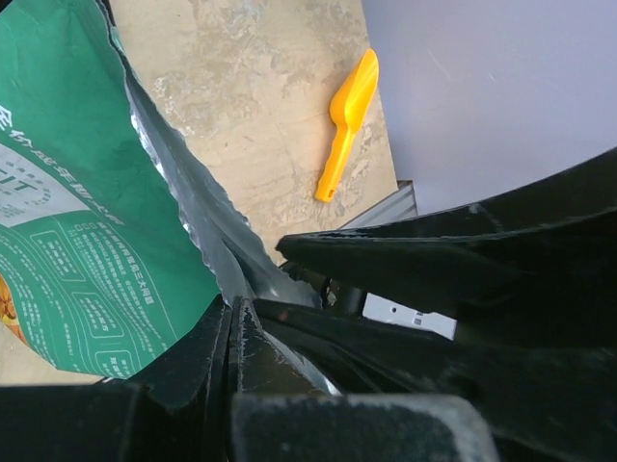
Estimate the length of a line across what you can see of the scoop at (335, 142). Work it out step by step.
Actual size ≈ 22.8 cm
Edge pixels: (315, 197), (370, 49)
Size in the image = √((370 - 315)² + (197 - 49)²) = 158 px
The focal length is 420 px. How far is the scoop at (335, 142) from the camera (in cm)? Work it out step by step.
Distance = focal length · actual size / size in the image = 420 · 22.8 / 158 = 60.6 cm
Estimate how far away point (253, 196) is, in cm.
57.2
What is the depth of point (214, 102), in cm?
52.2
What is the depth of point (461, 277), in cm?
13.1
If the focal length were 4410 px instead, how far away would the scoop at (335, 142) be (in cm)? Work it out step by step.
Distance = focal length · actual size / size in the image = 4410 · 22.8 / 158 = 636.4 cm
